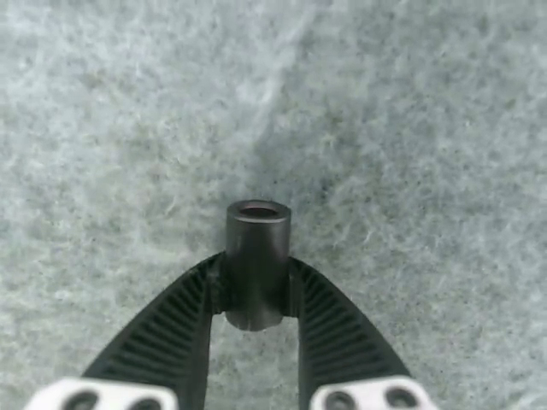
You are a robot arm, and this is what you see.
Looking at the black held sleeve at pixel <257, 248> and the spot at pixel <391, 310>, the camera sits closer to the black held sleeve at pixel <257, 248>.
